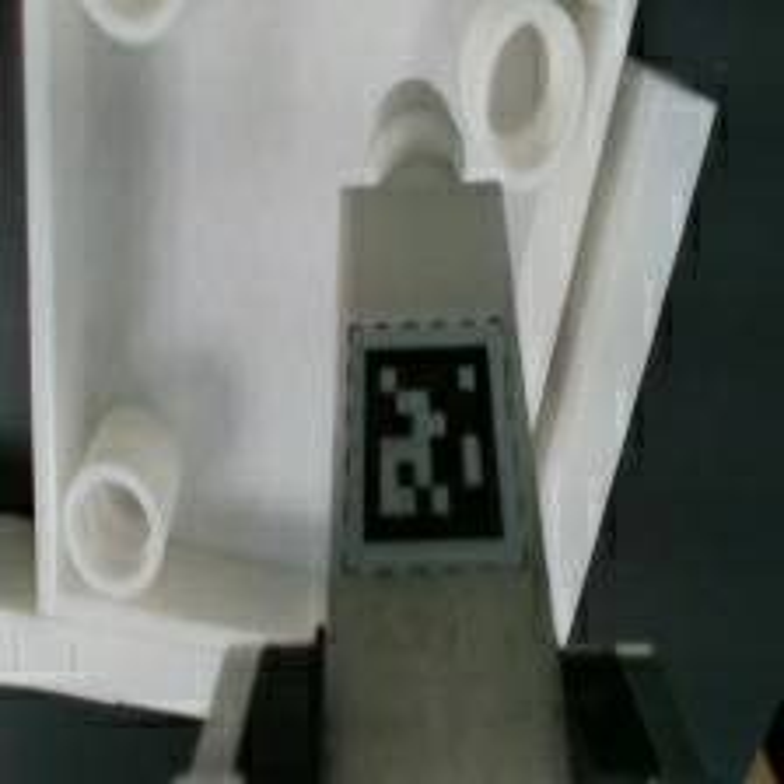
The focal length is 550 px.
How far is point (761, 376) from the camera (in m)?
0.234
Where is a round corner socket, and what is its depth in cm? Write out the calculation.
Pixel: (526, 152)
Edges: (463, 96), (582, 96)
Span in pixels = 582 - 463 = 119 px
Real span: about 3.8 cm
Distance = focal length * real span / span in pixels = 550 * 3.8 / 119 = 17.6 cm
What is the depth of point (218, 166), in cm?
18.9
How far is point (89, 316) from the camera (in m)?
0.199
